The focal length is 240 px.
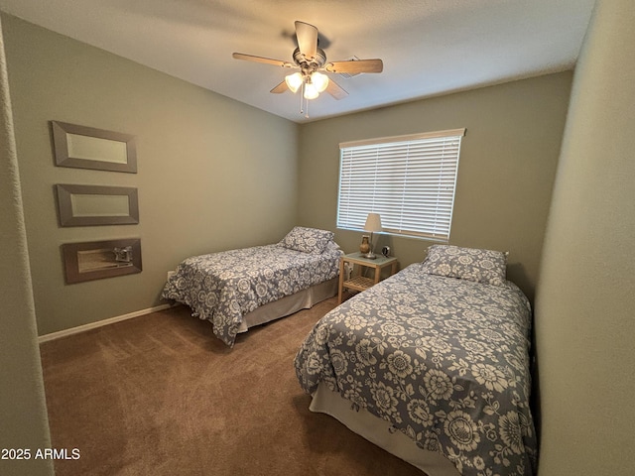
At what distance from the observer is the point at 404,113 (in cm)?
290

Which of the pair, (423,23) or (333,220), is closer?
(423,23)

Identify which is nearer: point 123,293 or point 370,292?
point 370,292

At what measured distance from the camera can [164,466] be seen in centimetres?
120

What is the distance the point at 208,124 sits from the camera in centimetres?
284

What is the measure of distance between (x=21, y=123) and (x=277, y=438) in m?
2.88

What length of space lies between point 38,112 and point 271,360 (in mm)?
2688

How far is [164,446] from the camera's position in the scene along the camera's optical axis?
1.30 meters

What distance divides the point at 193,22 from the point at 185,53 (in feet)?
1.54

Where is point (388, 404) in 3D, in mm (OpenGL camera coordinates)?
(353, -828, -1205)

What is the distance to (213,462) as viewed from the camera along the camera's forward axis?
1229 millimetres

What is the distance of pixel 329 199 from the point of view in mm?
3691

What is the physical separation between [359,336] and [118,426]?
1.48 meters

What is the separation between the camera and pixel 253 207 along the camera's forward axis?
3477mm

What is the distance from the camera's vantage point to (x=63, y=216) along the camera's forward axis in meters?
2.04

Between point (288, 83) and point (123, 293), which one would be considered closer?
point (288, 83)

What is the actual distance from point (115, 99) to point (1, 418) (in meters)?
2.70

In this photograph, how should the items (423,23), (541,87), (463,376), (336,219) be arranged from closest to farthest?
(463,376) < (423,23) < (541,87) < (336,219)

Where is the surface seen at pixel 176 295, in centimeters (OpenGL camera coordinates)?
(-152, -61, -260)

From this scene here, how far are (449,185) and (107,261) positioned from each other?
11.8ft

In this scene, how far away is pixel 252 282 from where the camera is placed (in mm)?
2268

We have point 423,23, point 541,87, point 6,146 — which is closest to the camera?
point 6,146

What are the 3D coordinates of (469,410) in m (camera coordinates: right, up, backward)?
(0.64, -0.72, -1.02)
